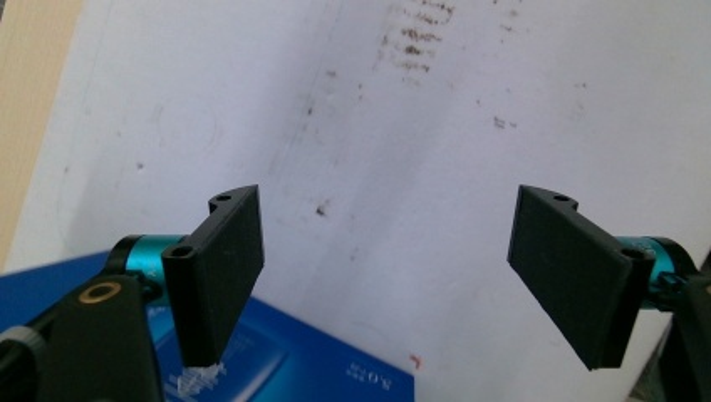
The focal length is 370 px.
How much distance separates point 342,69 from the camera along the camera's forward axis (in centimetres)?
26.8

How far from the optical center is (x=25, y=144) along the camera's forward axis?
31.8 centimetres

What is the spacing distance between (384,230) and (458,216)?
0.055m

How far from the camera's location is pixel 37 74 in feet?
1.034

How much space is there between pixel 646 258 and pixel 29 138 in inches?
16.82

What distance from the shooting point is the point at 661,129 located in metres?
0.244

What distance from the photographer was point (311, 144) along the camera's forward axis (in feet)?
0.906

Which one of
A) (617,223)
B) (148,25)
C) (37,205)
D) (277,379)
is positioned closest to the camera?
(277,379)

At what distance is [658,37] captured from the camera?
0.787 feet

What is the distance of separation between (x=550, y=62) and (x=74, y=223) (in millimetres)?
398

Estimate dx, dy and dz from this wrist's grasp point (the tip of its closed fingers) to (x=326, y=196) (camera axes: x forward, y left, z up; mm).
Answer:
(165, 32, 11)

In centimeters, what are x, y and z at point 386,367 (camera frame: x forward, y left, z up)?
(27.7, -2.3, -12.7)

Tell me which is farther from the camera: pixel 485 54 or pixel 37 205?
pixel 37 205

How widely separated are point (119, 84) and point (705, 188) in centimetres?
43.9

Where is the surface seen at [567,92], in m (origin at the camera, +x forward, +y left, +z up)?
(0.250, -0.146, 0.075)

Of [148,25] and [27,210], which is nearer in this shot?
[148,25]

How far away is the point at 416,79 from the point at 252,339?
216 millimetres

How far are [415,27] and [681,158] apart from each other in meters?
0.202

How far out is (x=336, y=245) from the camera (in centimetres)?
28.0

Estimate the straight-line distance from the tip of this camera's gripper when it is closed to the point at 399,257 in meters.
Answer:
0.166

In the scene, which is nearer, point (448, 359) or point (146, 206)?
point (448, 359)

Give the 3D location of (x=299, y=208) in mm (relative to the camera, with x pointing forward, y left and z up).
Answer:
(282, 44, -6)

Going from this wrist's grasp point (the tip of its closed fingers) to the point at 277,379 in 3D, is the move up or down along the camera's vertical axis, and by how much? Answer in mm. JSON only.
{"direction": "down", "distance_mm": 104}

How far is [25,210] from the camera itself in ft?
1.037

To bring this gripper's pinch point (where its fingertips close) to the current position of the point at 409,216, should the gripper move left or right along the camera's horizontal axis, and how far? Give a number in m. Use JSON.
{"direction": "right", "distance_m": 0.031}

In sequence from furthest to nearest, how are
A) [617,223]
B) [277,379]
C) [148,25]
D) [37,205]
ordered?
[37,205] > [148,25] > [617,223] > [277,379]

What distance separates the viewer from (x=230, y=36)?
0.278 metres
